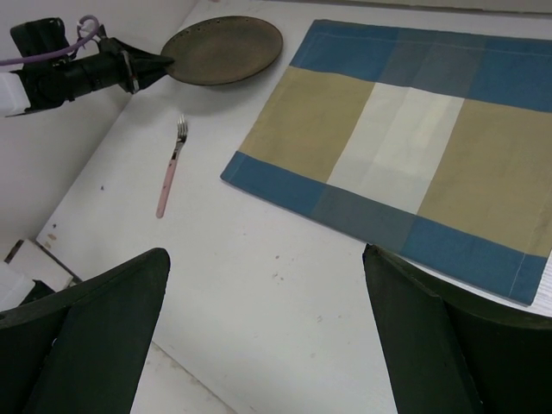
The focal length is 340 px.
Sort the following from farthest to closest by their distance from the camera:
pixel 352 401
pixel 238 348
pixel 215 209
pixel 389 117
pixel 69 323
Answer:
1. pixel 215 209
2. pixel 389 117
3. pixel 238 348
4. pixel 352 401
5. pixel 69 323

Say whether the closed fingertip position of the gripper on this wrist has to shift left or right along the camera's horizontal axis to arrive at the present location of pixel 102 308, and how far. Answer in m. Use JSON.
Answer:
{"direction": "left", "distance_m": 0.043}

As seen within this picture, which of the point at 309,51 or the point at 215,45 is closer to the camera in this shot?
the point at 309,51

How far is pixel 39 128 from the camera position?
679 millimetres

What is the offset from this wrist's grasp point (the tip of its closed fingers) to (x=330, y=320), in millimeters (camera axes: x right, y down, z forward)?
(74, 125, 294)

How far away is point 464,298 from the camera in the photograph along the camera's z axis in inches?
3.35

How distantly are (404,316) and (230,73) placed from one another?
647 millimetres

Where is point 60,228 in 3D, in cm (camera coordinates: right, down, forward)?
(-45.4, 4.1, 70.7)

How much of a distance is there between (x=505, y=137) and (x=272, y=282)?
0.372 meters

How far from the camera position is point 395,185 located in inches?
18.74

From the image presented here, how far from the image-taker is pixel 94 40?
62.7 centimetres

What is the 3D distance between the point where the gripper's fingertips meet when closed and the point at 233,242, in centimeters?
39.9

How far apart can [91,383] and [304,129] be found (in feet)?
1.708

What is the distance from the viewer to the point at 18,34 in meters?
0.505

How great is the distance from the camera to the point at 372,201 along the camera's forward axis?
479 millimetres

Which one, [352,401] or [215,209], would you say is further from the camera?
[215,209]

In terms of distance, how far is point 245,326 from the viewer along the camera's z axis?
1.585ft

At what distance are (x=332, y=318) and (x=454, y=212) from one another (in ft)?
0.680

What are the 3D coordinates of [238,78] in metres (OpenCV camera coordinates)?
(-0.074, -0.247, 0.638)

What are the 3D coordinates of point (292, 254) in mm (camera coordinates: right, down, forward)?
(22, 66, 496)

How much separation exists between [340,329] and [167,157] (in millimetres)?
455

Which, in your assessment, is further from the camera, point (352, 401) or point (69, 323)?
point (352, 401)

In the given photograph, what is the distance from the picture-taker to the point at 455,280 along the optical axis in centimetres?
40.6

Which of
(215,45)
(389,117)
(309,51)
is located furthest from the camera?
(215,45)

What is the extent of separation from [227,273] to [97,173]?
0.410 m

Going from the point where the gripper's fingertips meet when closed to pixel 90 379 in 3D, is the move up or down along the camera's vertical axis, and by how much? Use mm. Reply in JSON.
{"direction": "down", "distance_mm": 25}

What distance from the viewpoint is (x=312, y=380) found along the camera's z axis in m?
0.424
